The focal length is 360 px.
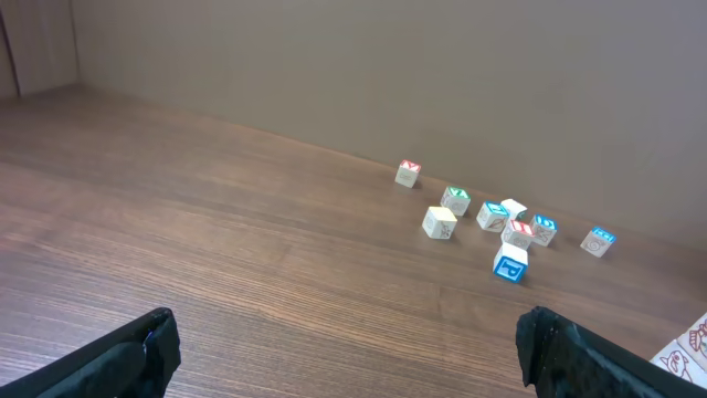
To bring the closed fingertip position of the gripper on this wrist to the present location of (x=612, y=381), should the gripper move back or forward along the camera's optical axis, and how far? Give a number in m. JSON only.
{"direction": "back", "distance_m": 0.030}

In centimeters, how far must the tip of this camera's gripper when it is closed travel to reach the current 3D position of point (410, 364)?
22.6

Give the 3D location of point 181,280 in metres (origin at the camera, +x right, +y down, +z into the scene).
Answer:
(-0.151, 0.070, 0.310)

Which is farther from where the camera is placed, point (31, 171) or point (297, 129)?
point (297, 129)

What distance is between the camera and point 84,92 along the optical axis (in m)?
0.602

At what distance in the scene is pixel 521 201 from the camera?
2.105 ft

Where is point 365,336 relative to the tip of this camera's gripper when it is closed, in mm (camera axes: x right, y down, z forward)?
(9, 83, 210)

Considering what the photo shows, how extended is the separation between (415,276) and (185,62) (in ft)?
1.699

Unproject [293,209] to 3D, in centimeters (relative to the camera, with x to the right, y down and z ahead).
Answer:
(-7.7, 1.2, 44.5)

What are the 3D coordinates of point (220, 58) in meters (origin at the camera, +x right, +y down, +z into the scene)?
(-0.224, -0.235, 0.590)

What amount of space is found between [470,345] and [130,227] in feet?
1.123

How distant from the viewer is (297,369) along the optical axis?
0.264 metres

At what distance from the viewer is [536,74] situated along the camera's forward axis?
1.773 ft

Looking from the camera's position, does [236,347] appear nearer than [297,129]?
Yes

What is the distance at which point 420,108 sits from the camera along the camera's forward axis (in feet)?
1.926

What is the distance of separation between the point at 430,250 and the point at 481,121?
0.868ft

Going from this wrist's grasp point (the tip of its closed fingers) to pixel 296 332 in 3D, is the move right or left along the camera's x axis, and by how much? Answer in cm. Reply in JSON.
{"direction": "left", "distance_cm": 4.7}

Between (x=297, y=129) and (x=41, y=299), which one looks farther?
(x=297, y=129)

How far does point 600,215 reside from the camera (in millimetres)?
635

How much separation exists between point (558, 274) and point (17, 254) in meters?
0.570

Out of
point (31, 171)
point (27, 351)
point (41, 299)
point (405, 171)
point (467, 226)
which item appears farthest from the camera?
point (405, 171)

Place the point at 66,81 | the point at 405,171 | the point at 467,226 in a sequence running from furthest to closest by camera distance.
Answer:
the point at 66,81 → the point at 405,171 → the point at 467,226

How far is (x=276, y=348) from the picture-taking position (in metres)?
0.275

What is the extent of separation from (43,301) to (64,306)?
0.017 meters

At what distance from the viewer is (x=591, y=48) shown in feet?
1.688

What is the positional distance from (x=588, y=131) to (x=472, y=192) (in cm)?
20.3

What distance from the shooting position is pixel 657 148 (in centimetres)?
56.9
